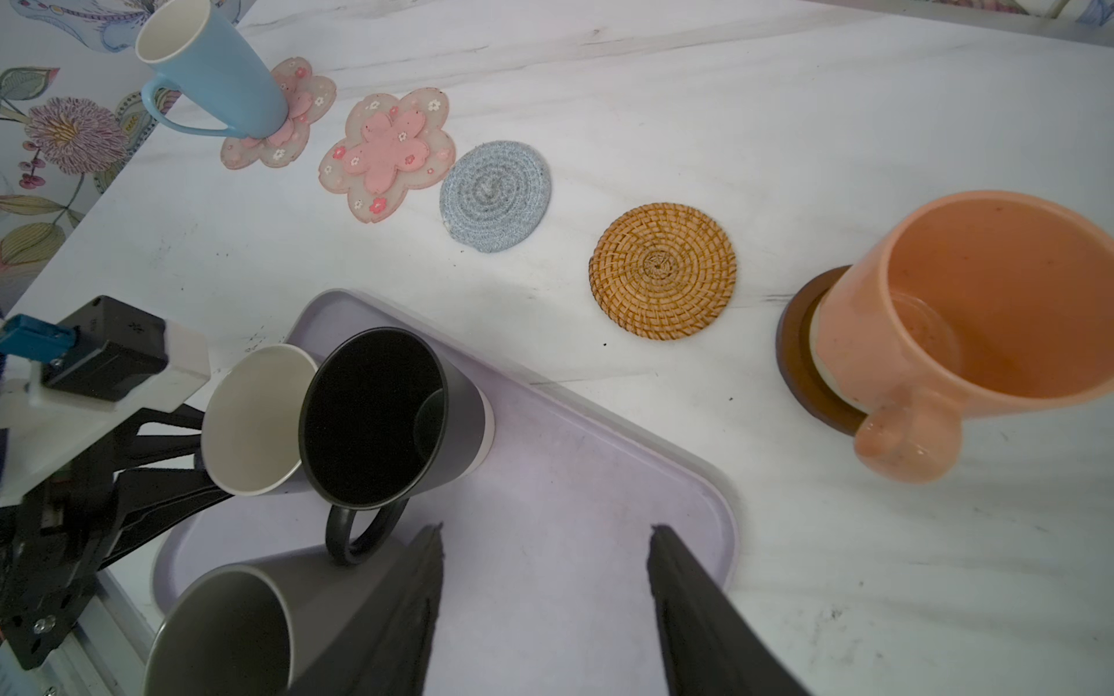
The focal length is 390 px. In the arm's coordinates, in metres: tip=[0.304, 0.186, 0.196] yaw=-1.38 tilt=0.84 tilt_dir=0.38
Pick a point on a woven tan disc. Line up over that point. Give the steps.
Woven tan disc: pixel (663, 259)
Spot straight below the gripper: (600, 515)
Gap right in the picture ≈ 0.056 m
Gap up in the picture ≈ 0.172 m
Picture right, in the arm's axes = (cos(yaw), sin(yaw)) = (cos(-1.38), sin(-1.38)) = (0.190, -0.982)
Picture up, in the arm's axes = (-sin(yaw), cos(yaw)) = (0.982, 0.190)
Move = gap right * picture right + gap up * picture up = 0.056 * (0.190, -0.982) + 0.172 * (0.982, 0.190) = (0.180, -0.022) m
Target = tip + move = (0.304, 0.186) + (0.180, -0.022) = (0.484, 0.164) m
Distance to move = sqrt(0.180^2 + (-0.022)^2) = 0.181 m
Already lined up (within 0.02 m)? 0.181 >= 0.02, so no
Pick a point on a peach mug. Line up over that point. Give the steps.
Peach mug: pixel (965, 325)
Spot straight below the gripper: (600, 515)
Gap right in the picture ≈ 0.214 m
Gap up in the picture ≈ 0.100 m
Picture right, in the arm's axes = (cos(yaw), sin(yaw)) = (cos(-1.38), sin(-1.38)) = (0.190, -0.982)
Picture up, in the arm's axes = (-sin(yaw), cos(yaw)) = (0.982, 0.190)
Move = gap right * picture right + gap up * picture up = 0.214 * (0.190, -0.982) + 0.100 * (0.982, 0.190) = (0.139, -0.191) m
Target = tip + move = (0.304, 0.186) + (0.139, -0.191) = (0.443, -0.005) m
Distance to move = sqrt(0.139^2 + (-0.191)^2) = 0.236 m
Already lined up (within 0.02 m)? 0.236 >= 0.02, so no
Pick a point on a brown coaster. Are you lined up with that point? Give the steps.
Brown coaster: pixel (810, 390)
Spot straight below the gripper: (600, 515)
Gap right in the picture ≈ 0.136 m
Gap up in the picture ≈ 0.072 m
Picture right, in the arm's axes = (cos(yaw), sin(yaw)) = (cos(-1.38), sin(-1.38)) = (0.190, -0.982)
Picture up, in the arm's axes = (-sin(yaw), cos(yaw)) = (0.982, 0.190)
Move = gap right * picture right + gap up * picture up = 0.136 * (0.190, -0.982) + 0.072 * (0.982, 0.190) = (0.097, -0.120) m
Target = tip + move = (0.304, 0.186) + (0.097, -0.120) = (0.401, 0.066) m
Distance to move = sqrt(0.097^2 + (-0.120)^2) = 0.154 m
Lined up (within 0.02 m)? 0.154 >= 0.02, so no
